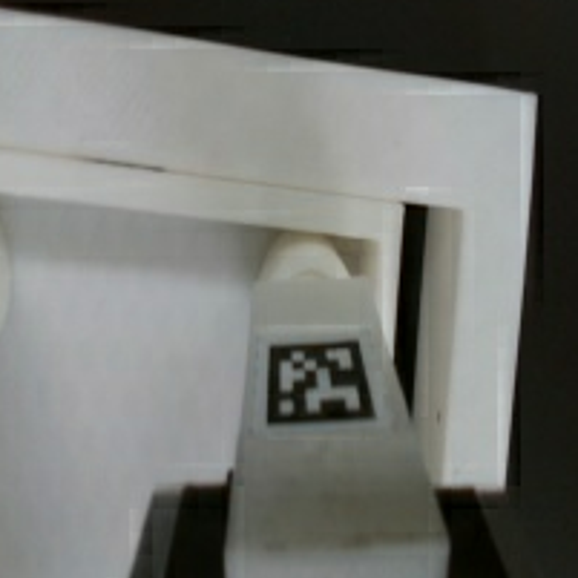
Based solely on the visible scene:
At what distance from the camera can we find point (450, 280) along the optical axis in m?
0.14

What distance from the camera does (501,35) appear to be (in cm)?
15.8

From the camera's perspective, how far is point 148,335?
161 millimetres

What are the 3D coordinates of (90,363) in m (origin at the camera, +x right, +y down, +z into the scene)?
(-0.070, 0.015, 0.161)

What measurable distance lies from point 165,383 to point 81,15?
7.5 cm

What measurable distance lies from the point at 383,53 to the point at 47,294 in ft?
0.41

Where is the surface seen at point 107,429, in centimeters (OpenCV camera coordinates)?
(-6.5, 2.8, 16.4)

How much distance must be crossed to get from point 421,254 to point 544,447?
7.0 centimetres

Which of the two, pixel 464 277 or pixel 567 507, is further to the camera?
pixel 567 507

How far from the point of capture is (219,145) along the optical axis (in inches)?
5.08

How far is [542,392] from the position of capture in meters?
0.17

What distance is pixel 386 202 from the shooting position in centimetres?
13.4

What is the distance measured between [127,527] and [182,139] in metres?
0.09

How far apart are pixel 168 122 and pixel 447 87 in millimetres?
80

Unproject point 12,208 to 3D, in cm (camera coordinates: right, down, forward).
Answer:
(-9.2, -1.5, 15.3)

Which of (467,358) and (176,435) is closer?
(467,358)

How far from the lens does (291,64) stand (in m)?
0.13

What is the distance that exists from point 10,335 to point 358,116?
125 mm

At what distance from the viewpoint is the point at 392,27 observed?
156 millimetres

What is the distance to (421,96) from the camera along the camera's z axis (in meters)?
0.13

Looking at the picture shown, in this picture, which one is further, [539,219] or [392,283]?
[539,219]
